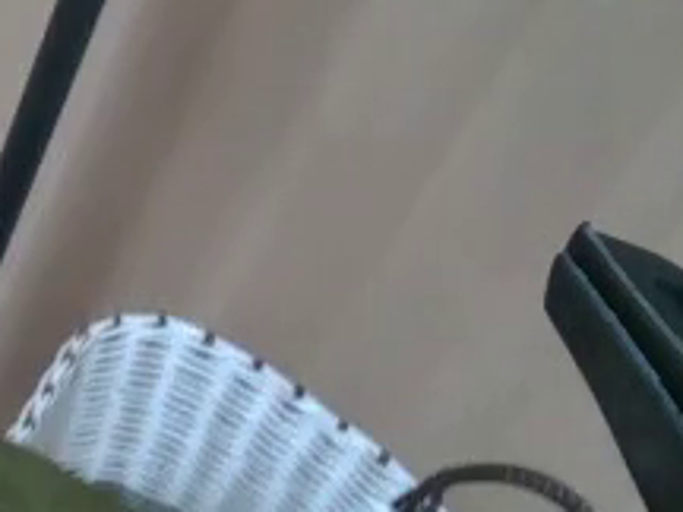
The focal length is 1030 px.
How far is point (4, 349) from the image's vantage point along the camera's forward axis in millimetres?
911

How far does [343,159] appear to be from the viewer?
80.3cm

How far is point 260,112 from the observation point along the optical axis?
2.543 ft

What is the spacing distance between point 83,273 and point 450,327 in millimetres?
313

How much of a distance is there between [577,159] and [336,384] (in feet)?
0.937

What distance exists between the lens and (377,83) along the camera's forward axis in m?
0.765

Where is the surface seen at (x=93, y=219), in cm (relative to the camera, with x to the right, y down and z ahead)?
(-20.3, -3.1, 82.6)

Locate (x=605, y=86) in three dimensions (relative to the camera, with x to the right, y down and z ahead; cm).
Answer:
(17.5, -11.6, 77.0)

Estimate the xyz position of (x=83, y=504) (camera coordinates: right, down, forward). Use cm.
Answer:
(-11.7, 11.4, 45.4)

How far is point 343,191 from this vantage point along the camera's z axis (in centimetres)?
81.9

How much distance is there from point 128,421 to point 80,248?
178 mm

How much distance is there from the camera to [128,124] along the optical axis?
0.776m

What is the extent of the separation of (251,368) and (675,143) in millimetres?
342

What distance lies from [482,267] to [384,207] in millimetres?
98

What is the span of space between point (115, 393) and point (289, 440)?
13.0 centimetres

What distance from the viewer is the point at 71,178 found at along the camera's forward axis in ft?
2.633

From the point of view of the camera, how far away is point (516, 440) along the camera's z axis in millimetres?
981

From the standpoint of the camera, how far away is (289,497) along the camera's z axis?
0.731m
